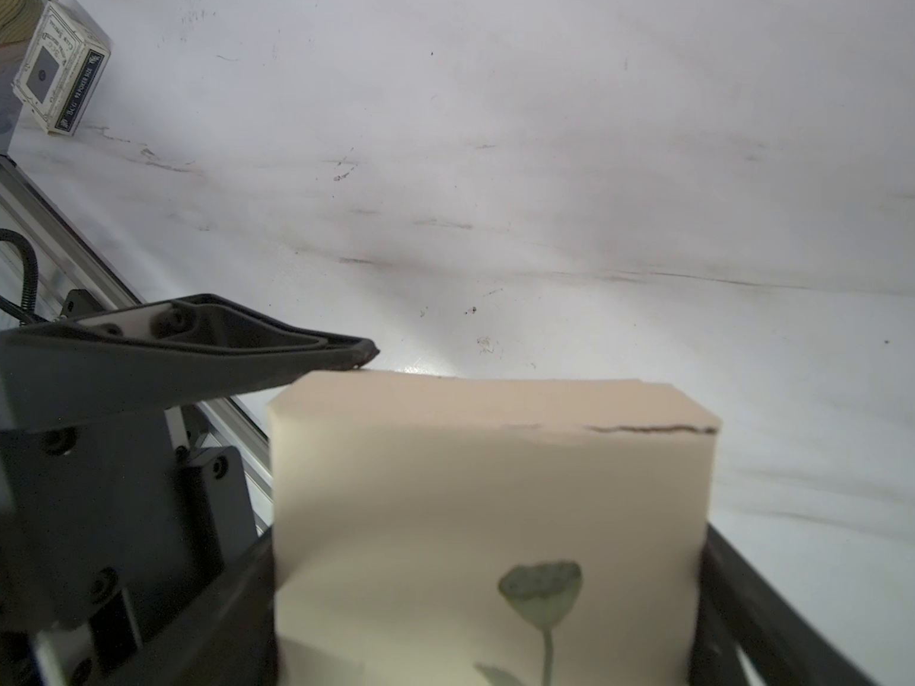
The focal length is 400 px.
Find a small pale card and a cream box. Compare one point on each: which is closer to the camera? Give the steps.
Small pale card: pixel (60, 67), depth: about 35.8 cm
Cream box: pixel (471, 485), depth: about 7.5 cm
Compare the depths: 7.5 < 35.8
Answer: cream box
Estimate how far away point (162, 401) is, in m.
0.09
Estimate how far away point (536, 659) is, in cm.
7.7
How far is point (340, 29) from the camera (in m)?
0.30
